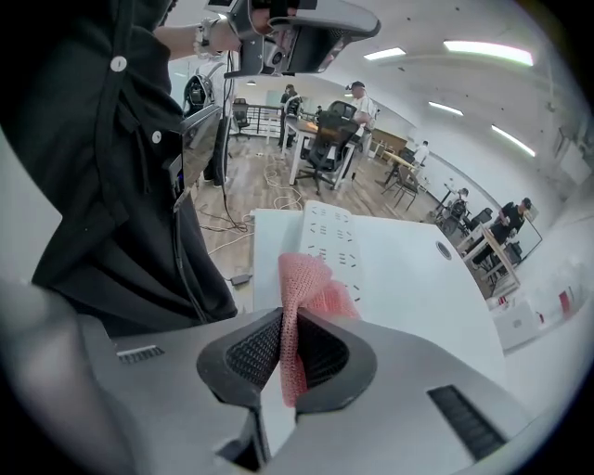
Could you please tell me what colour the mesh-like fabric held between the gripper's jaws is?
The fabric is pinkish red.
Estimate how far from the lens the spot at 375,192 is. (in cm) Just the number.
249.3
From this vantage point, how far off is the white power strip near 332,237? (in cm) Just the number.
19.0
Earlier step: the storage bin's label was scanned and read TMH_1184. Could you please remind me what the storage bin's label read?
TMH_1184
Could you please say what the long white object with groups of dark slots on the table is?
A power strip
Does the spot at 264,182 fall at a range of less than 100 cm from the camera? Return a boolean.
false
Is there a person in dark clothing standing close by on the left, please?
Yes, there is.
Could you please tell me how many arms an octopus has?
Eight arms
